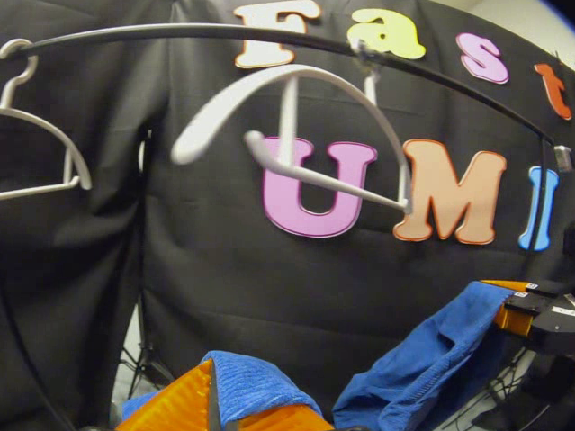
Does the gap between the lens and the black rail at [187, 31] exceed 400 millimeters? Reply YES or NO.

NO.

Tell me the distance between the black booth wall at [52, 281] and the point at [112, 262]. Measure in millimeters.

208

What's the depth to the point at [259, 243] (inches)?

31.6

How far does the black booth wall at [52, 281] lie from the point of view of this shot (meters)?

0.469

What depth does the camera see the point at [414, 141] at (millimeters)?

653

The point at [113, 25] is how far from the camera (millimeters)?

551

